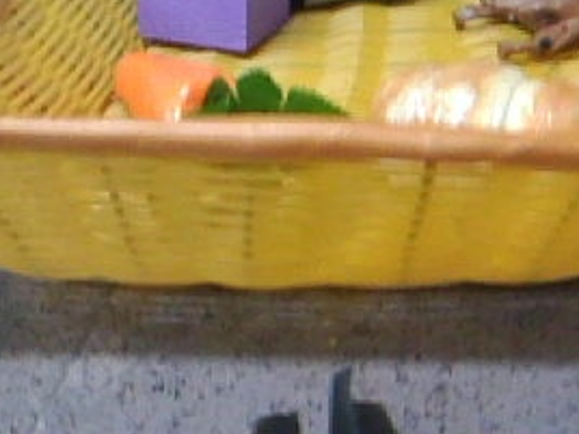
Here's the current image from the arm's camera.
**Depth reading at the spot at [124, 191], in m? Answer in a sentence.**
Seen from the camera, the spot at [124, 191] lies at a depth of 0.280 m.

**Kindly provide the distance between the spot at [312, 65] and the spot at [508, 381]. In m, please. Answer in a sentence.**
The 3D distance between the spot at [312, 65] and the spot at [508, 381] comes to 0.246 m.

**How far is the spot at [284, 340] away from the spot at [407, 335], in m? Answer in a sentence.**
The direct distance between the spot at [284, 340] and the spot at [407, 335] works out to 0.037 m.

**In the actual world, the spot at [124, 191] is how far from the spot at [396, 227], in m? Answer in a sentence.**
A string stretched from the spot at [124, 191] to the spot at [396, 227] would measure 0.073 m.

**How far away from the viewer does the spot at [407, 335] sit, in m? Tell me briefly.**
The spot at [407, 335] sits 0.320 m from the camera.

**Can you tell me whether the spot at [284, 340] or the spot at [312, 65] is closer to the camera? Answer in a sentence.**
Comparing the spot at [284, 340] and the spot at [312, 65], the smaller distance from the camera belongs to the spot at [284, 340].

